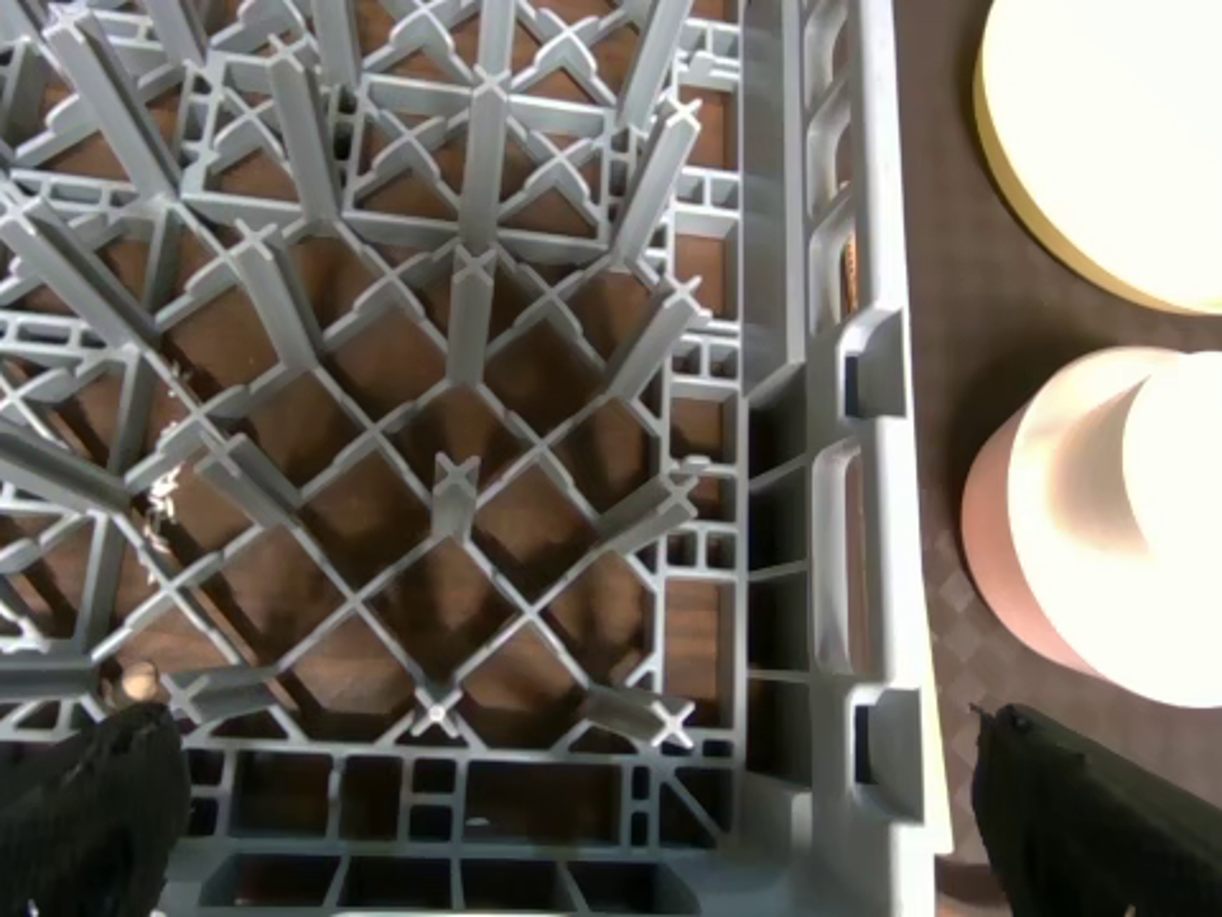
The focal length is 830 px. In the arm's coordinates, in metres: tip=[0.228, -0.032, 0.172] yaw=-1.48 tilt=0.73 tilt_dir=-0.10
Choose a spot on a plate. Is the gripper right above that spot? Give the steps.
Plate: pixel (1167, 128)
Going straight down, the gripper lands at: (476, 704)
Error right in the image ≈ 0.291 m
Error up in the image ≈ 0.243 m
Image right, in the arm's axes = (cos(yaw), sin(yaw)) = (cos(-1.48), sin(-1.48)) = (0.091, -0.996)
Image up, in the arm's axes = (-sin(yaw), cos(yaw)) = (0.996, 0.091)
Move = error right × image right + error up × image up = 0.291 × (0.091, -0.996) + 0.243 × (0.996, 0.091) = (0.269, -0.268) m
New position = tip + move = (0.228, -0.032) + (0.269, -0.268) = (0.497, -0.300) m
Distance to move = √(0.269² + (-0.268)²) = 0.380 m
Lined up (within 0.02 m)? 0.380 ≥ 0.02, so no
